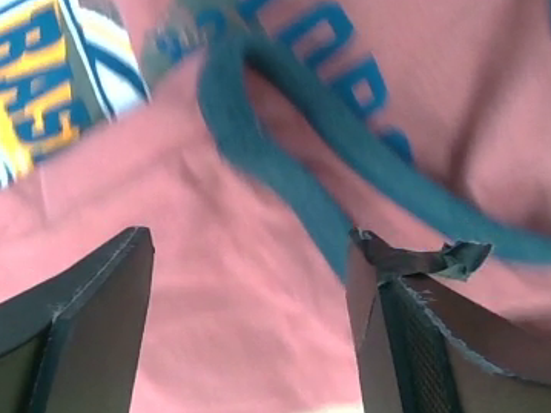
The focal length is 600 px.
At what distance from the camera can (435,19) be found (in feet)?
0.63

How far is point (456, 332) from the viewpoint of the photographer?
0.09m

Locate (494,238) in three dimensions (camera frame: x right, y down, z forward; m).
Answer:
(0.074, 0.011, 0.204)

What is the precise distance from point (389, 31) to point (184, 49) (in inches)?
2.68

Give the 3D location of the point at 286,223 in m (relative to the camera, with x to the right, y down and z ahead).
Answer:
(0.004, 0.006, 0.229)

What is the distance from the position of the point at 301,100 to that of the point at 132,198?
0.269 feet

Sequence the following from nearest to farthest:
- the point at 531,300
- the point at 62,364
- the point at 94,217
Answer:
the point at 62,364 → the point at 531,300 → the point at 94,217

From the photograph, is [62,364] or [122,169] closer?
[62,364]

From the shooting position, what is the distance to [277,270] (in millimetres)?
238

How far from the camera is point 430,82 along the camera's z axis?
20.0 centimetres

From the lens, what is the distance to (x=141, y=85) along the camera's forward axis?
0.22 meters

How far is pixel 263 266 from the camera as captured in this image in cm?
23.8

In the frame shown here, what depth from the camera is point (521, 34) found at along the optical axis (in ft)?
0.62

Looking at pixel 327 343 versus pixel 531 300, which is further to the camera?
pixel 327 343

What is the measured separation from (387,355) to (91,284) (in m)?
0.05

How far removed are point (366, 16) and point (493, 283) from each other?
10.4 centimetres

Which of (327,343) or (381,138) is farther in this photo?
(327,343)

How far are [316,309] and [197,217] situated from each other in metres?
0.06

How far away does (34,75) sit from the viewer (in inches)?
8.92

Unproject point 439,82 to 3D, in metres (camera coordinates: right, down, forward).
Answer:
(0.055, -0.042, 0.200)

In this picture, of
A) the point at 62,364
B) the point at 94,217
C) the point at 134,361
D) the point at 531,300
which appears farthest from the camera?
the point at 94,217

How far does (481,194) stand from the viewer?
21.0cm
